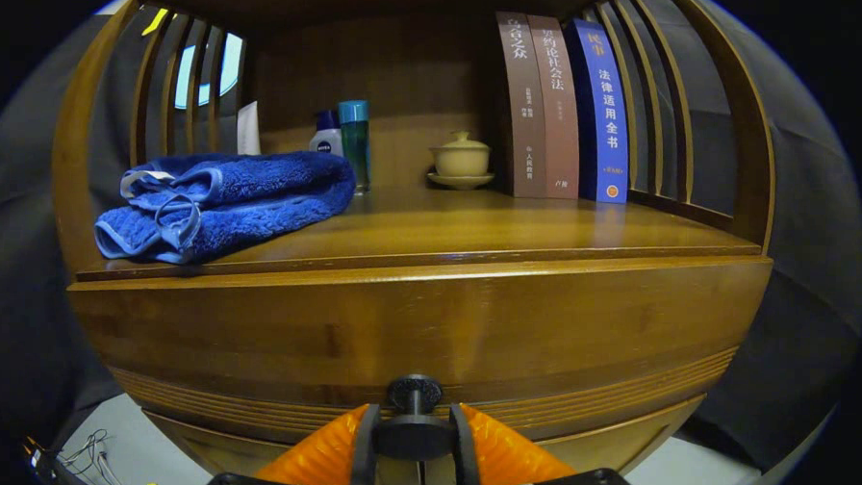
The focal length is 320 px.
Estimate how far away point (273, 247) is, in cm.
15.6
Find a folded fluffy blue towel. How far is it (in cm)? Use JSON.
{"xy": [227, 204], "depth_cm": 15.5}
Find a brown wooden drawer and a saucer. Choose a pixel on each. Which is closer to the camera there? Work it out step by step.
Brown wooden drawer: at (410, 331), depth ≈ 12.7 cm
Saucer: at (462, 182), depth ≈ 35.2 cm
Comparison: 12.7 < 35.2
Closer to the camera: brown wooden drawer
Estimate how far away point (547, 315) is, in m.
0.124
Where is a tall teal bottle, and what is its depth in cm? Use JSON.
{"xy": [354, 143], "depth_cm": 34.9}
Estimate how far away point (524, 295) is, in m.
0.121
